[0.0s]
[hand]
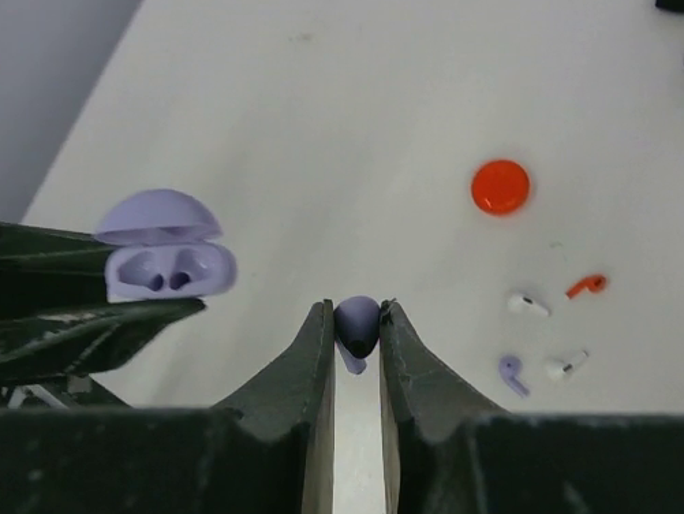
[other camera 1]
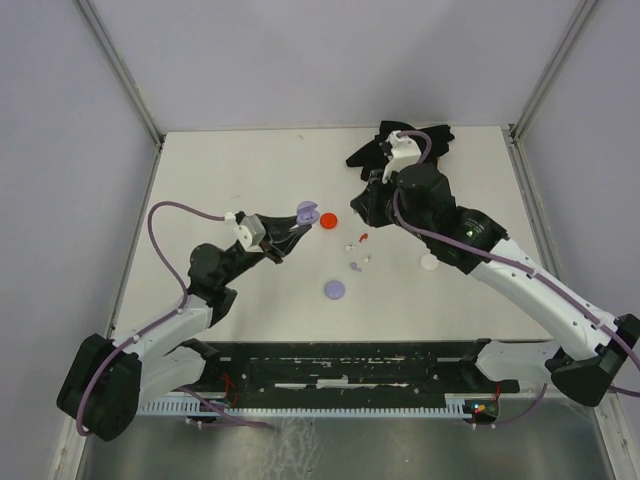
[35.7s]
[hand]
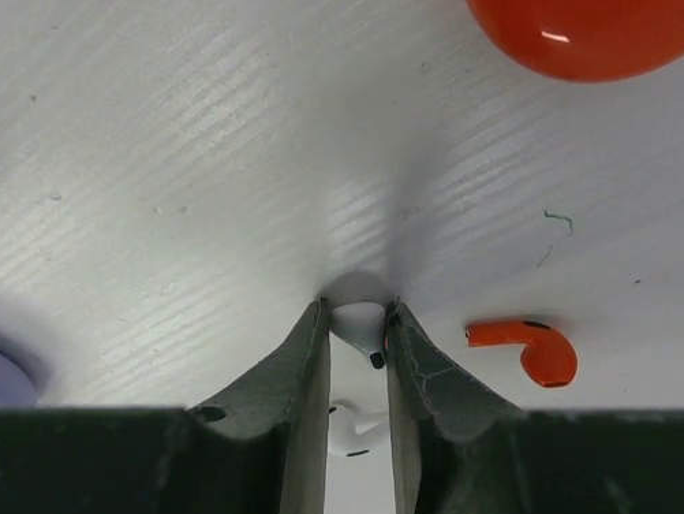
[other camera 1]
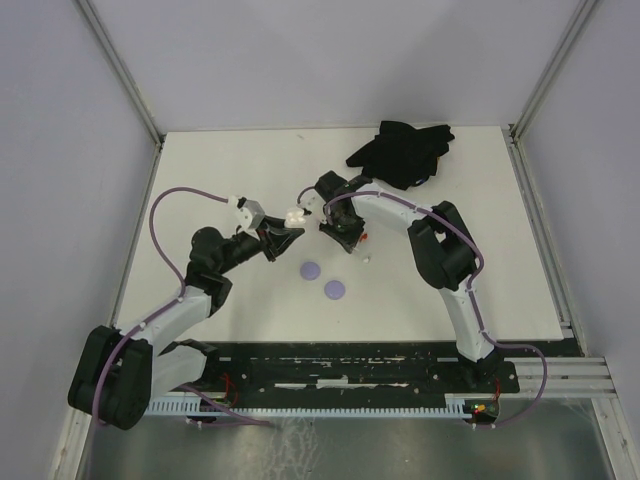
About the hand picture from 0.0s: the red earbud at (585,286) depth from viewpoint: 40.9 cm
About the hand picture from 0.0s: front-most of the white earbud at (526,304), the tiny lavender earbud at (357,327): the tiny lavender earbud
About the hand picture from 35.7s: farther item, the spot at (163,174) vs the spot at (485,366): the spot at (485,366)
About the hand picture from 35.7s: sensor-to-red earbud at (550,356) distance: 14.7 cm
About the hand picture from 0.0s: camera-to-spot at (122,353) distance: 25.6 cm
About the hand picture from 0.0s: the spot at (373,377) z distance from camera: 46.1 cm
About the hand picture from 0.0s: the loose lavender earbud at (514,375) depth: 41.4 cm
